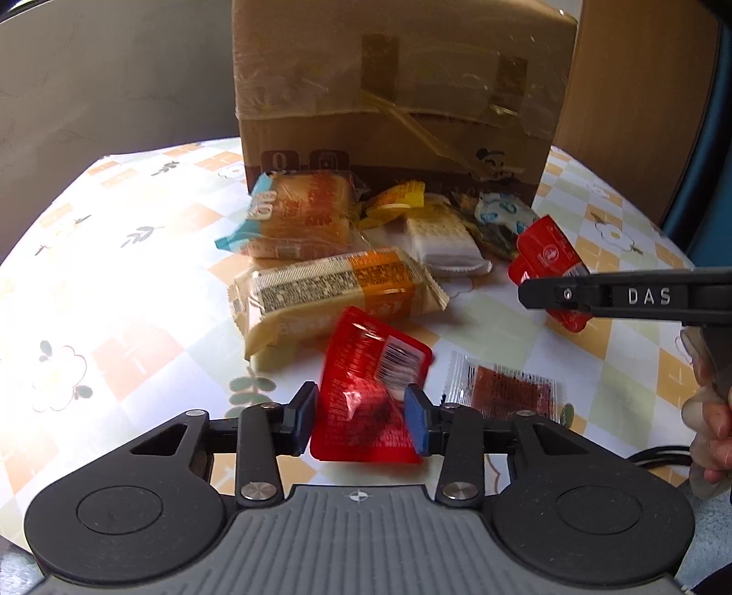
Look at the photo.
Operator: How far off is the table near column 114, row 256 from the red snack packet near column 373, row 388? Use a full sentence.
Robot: The distance of the red snack packet near column 373, row 388 from the table near column 114, row 256 is about 237 mm.
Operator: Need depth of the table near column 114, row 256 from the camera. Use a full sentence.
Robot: The camera sees the table near column 114, row 256 at a depth of 224 mm.
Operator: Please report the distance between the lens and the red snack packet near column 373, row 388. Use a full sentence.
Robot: The camera sees the red snack packet near column 373, row 388 at a depth of 135 mm.
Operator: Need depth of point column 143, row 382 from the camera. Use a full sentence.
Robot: The distance between the lens and point column 143, row 382 is 153 mm.
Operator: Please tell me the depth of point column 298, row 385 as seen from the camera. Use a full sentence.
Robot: Along the camera's viewing axis, point column 298, row 385 is 162 mm out.
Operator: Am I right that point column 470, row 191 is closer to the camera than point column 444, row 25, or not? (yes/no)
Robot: no
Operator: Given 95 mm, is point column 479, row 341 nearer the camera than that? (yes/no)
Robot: no
